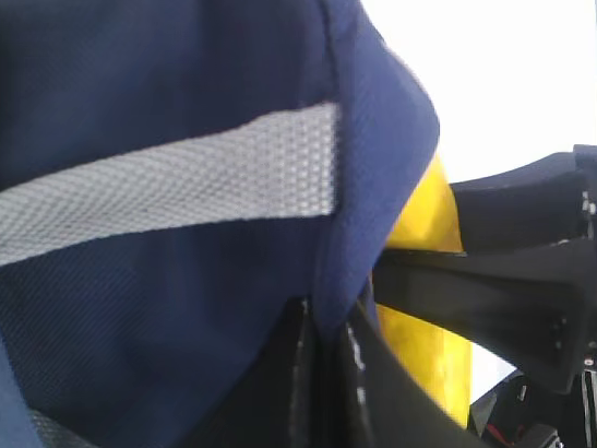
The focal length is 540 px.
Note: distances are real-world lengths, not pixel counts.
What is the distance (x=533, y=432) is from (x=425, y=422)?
600 millimetres

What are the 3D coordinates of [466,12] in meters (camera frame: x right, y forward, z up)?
(0.158, 0.497, 0.199)

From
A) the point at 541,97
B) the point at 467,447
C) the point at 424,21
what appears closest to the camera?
the point at 467,447

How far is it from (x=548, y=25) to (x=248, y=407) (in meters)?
0.662

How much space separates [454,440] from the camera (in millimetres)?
69

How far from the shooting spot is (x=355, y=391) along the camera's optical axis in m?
0.081

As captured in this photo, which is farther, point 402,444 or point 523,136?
point 523,136

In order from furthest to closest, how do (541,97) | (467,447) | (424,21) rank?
(541,97), (424,21), (467,447)

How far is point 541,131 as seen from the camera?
61.8cm

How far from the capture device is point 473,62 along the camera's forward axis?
0.511m

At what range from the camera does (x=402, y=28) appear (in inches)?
17.21

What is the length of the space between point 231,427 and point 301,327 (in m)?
0.030

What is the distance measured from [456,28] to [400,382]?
471 millimetres

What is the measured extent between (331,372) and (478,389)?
0.508 meters

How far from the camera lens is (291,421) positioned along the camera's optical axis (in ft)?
0.243

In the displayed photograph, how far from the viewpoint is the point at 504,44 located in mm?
548

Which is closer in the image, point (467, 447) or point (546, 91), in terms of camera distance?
point (467, 447)

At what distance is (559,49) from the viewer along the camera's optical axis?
634 mm

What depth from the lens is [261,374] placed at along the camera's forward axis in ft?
0.284

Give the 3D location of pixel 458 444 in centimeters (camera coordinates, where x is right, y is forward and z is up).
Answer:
(2.0, 6.9, -2.7)

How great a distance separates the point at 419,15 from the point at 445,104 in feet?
0.270

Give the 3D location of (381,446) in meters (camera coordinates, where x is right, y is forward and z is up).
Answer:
(0.010, 0.068, -0.027)
